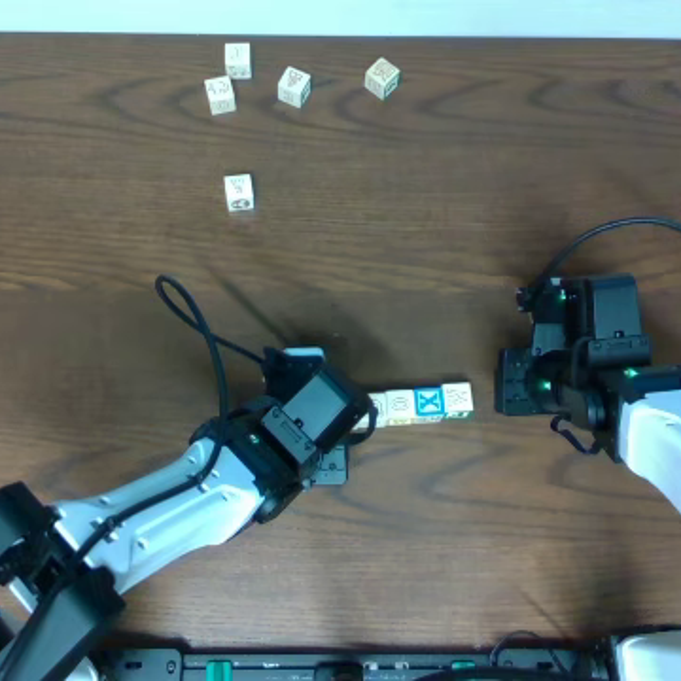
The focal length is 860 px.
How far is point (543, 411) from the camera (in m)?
0.82
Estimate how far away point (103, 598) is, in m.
0.44
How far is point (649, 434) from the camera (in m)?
0.60
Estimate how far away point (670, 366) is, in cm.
65.9
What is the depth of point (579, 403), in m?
0.67
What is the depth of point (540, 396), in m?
0.79
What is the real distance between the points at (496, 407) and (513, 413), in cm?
2.1
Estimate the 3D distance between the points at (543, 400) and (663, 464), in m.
0.21
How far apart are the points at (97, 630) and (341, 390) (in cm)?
28.9
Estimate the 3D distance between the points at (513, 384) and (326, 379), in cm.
22.2
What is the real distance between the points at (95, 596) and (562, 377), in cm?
46.8
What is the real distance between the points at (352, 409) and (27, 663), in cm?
33.6
